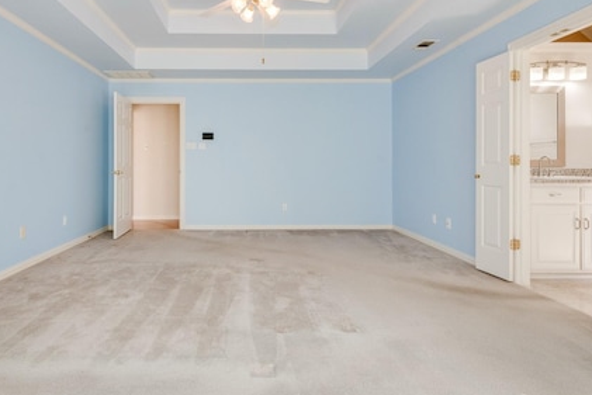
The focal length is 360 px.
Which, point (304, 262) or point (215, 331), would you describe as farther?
point (304, 262)

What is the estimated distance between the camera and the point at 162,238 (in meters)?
5.15

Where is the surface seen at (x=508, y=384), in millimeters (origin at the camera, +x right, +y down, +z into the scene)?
(1010, 894, 1993)

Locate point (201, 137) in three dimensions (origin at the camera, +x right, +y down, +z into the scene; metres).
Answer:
(-1.61, -1.03, 5.79)

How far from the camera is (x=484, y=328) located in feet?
8.67

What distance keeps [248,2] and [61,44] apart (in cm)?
256

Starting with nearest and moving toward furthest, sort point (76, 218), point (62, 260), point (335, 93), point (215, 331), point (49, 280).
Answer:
1. point (215, 331)
2. point (49, 280)
3. point (62, 260)
4. point (76, 218)
5. point (335, 93)

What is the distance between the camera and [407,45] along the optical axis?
14.3ft

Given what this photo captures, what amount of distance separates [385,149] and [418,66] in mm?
1463

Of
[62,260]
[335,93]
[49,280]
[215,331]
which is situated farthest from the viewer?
[335,93]

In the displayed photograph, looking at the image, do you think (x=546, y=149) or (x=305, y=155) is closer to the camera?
(x=546, y=149)

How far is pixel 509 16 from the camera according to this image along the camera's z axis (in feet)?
11.5

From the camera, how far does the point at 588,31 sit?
4616 millimetres

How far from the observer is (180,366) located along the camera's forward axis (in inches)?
76.0

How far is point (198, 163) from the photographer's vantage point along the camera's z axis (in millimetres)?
5831

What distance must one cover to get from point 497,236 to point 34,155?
4844 mm

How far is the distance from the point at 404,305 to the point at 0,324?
286 centimetres

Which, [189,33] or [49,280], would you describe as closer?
[49,280]

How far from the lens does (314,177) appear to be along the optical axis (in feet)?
20.0

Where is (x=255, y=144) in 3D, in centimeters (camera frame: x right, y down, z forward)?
(-72, -92, 591)

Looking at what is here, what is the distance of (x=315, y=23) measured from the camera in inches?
174

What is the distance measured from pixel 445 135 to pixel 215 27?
3.20m

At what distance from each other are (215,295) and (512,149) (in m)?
3.01
